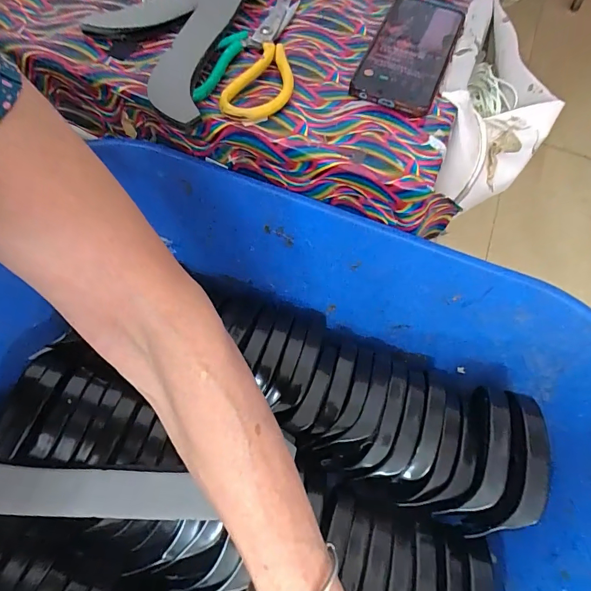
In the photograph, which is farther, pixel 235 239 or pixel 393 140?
pixel 235 239

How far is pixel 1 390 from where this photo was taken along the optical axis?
37.4 centimetres

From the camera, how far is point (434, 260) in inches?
14.08

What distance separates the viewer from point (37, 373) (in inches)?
14.41

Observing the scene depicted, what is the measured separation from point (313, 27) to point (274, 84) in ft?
0.338

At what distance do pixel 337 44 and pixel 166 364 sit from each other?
0.368 meters

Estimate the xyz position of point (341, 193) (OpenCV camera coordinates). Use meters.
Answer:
(0.041, -0.092, 0.355)

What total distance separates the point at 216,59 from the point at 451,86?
0.230 metres

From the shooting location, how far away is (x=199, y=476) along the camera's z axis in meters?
0.221

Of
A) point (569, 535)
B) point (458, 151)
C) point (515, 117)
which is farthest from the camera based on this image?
point (515, 117)

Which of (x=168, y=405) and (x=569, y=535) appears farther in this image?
(x=569, y=535)

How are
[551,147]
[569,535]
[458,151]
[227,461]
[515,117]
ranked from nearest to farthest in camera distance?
[227,461] < [569,535] < [458,151] < [515,117] < [551,147]

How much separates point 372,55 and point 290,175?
150 millimetres

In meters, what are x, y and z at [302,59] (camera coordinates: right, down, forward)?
(0.007, -0.232, 0.384)

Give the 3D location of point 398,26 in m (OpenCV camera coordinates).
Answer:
(0.105, -0.275, 0.400)

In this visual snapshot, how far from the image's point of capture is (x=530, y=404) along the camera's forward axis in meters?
0.353

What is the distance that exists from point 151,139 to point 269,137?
5.36 inches

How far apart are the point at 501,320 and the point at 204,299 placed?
0.286m

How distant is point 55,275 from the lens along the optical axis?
0.594ft

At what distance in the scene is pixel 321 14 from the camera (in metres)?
0.422

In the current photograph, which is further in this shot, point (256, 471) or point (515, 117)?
point (515, 117)

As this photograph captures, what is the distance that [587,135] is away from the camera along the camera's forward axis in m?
1.418

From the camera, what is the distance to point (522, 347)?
38.1cm
